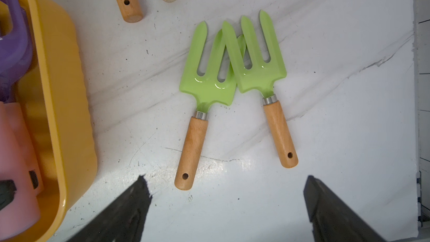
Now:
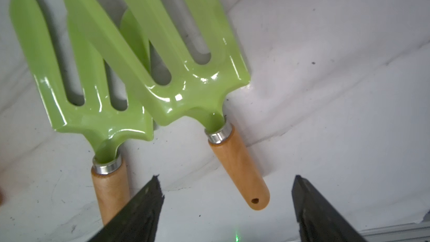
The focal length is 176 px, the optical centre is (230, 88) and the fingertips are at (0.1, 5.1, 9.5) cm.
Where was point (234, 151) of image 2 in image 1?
[277, 112]
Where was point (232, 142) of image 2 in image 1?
[276, 105]
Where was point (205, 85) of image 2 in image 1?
[265, 73]
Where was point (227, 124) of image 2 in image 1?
[274, 96]
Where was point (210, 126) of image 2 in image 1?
[265, 97]
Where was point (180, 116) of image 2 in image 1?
[251, 88]
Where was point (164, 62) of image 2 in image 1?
[250, 58]
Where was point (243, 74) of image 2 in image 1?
[283, 73]
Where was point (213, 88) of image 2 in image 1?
[269, 75]
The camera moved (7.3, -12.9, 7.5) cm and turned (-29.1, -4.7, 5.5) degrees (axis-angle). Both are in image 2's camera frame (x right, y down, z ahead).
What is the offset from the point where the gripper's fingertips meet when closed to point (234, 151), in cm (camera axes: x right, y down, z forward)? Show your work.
Same point in image 1: (277, 112)
Lens distortion: small
Without the rotation = (277, 112) rotated by (29.1, 4.7, -5.5) degrees = (295, 13)
Disparity in y = 13 - 151 = -138 px
Pixels from centre = 13 - 88 = -75 px
Depth = (focal length × move down - pixels from centre × move ahead) / disparity = (176 × (-12.9) - (-75) × 7.5) / (-138) = (-2270.4 - (-562.5)) / (-138) = -1707.9 / (-138) = 12.4 cm
Right of the camera ≈ 0.3 cm
Down from the camera ≈ 4.1 cm
From the fingertips = (right, down, depth) - fingertips = (0.3, 4.1, 12.4) - (0.1, 5.1, 9.5) = (0.2, -1.0, 2.9) cm
Between the fingers? no
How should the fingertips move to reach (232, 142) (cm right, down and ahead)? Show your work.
Same point in image 1: (276, 105)
Lens distortion: small
Without the rotation = (276, 105) rotated by (29.1, 4.7, -5.5) degrees = (294, 4)
Disparity in y = 4 - 142 = -138 px
Pixels from centre = 4 - 88 = -84 px
Depth = (focal length × move down - pixels from centre × move ahead) / disparity = (176 × (-12.9) - (-84) × 7.5) / (-138) = (-2270.4 - (-630)) / (-138) = -1640.4 / (-138) = 11.9 cm
Right of the camera ≈ 0.2 cm
Down from the camera ≈ 3.4 cm
From the fingertips = (right, down, depth) - fingertips = (0.2, 3.4, 11.9) - (0.1, 5.1, 9.5) = (0.1, -1.7, 2.4) cm
Between the fingers? no
